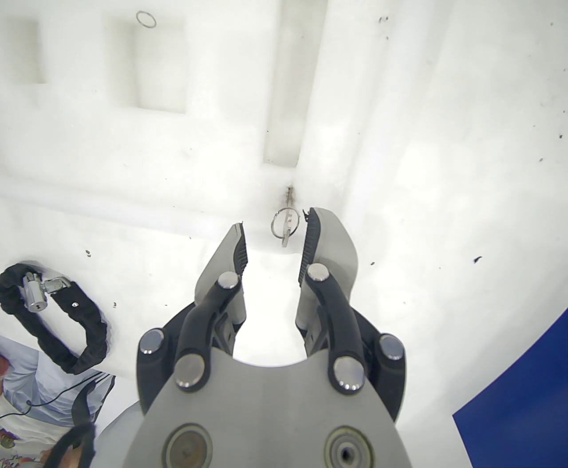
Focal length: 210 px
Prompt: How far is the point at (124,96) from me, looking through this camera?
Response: 15.3 cm

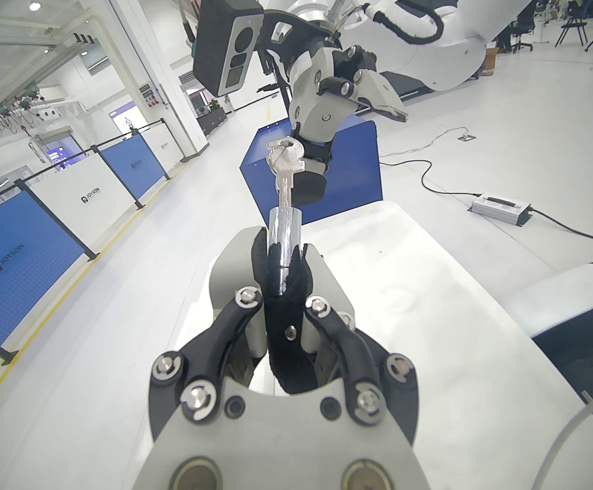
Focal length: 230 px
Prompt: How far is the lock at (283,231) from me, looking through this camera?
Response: 12.4 cm

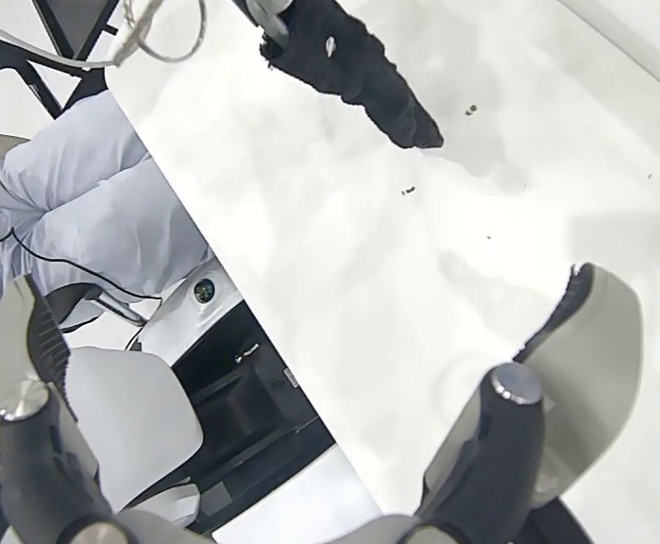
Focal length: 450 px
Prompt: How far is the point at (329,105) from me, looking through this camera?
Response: 44.4 cm

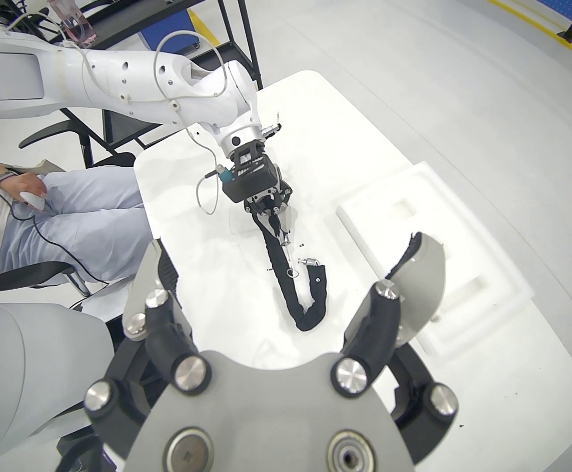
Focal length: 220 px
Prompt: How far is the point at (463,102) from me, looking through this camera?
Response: 122.0 cm

